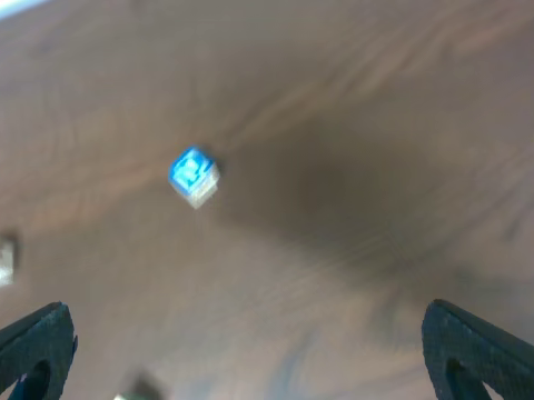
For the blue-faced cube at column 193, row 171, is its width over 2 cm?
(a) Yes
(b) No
a
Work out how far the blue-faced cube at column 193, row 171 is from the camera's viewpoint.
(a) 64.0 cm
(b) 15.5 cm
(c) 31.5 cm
c
